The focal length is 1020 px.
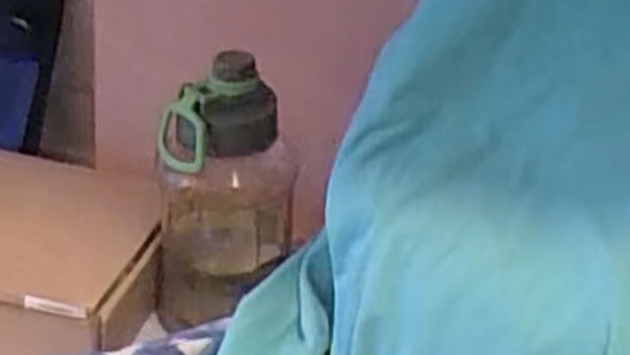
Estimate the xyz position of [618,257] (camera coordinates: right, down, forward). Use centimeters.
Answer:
(18.7, 5.0, 65.5)

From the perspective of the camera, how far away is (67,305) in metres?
0.763

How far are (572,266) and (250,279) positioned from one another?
0.266 meters

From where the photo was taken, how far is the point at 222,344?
28.72 inches

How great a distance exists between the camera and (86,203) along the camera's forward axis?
89.0 cm

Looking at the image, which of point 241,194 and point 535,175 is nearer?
point 535,175

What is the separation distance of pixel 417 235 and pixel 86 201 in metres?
0.341

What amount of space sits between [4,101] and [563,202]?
62.8cm

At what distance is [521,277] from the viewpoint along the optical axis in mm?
658

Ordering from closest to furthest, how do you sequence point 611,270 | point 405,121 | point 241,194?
point 611,270 → point 405,121 → point 241,194

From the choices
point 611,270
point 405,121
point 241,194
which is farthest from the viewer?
point 241,194

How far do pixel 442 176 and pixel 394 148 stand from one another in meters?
0.040

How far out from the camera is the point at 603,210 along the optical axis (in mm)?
677

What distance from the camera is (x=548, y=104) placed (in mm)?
734

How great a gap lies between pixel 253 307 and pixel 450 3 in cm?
27.2

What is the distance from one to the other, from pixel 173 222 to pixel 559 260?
0.342 metres

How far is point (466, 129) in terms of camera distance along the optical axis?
724 millimetres

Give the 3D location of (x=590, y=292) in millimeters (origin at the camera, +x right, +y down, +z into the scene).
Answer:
(167, 70, 642)

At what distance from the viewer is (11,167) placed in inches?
37.45

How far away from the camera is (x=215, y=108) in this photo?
77.0 centimetres

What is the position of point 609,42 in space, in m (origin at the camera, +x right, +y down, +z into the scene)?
(0.208, -0.096, 0.754)

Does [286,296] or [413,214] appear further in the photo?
[286,296]

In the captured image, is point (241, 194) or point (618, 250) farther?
point (241, 194)
